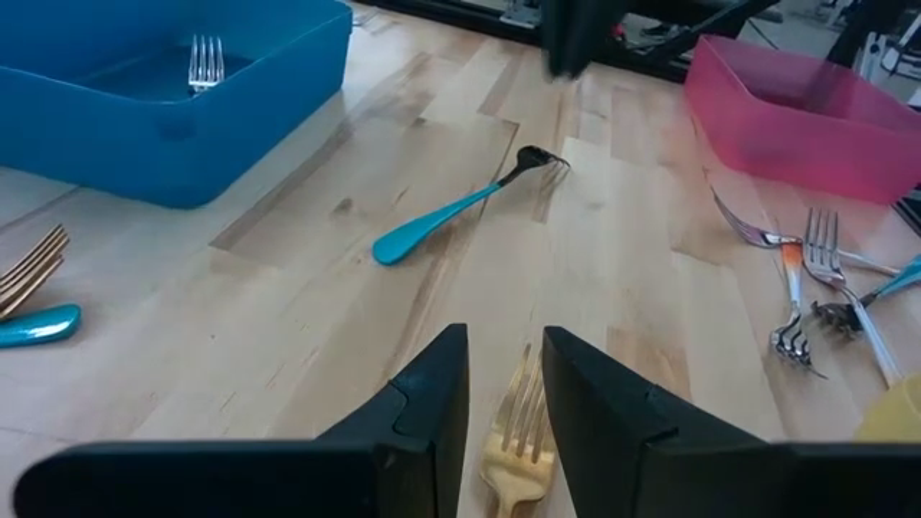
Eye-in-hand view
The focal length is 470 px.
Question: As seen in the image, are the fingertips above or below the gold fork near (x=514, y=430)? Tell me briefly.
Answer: In the image, the fingertips are above the gold fork near (x=514, y=430).

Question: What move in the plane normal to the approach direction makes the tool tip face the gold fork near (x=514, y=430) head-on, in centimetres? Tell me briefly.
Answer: Correction is 1.1 cm right and 7.9 cm down.

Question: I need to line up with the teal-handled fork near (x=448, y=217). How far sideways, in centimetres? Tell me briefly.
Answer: Close to 2.1 cm left.

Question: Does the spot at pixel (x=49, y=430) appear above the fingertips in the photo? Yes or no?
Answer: No.

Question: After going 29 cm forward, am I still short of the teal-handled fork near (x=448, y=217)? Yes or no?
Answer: no

